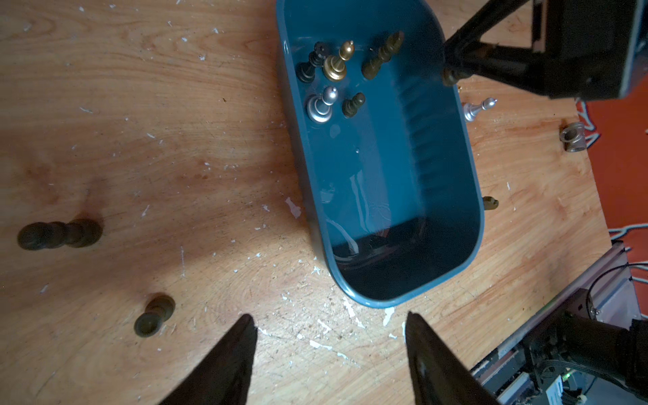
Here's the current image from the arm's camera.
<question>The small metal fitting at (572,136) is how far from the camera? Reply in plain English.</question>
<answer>The camera is 41.5 cm from the small metal fitting at (572,136).</answer>
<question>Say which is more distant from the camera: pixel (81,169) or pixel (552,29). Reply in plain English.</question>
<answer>Farther: pixel (81,169)</answer>
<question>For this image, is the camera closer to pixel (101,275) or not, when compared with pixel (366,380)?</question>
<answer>yes</answer>
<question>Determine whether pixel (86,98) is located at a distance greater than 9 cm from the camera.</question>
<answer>yes</answer>
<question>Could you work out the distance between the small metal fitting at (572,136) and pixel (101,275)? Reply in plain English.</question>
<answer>~67.4 cm</answer>
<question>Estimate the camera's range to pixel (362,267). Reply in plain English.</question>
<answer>I'd estimate 22.4 cm.</answer>
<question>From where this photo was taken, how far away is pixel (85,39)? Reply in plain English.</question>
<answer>16.2 cm.</answer>
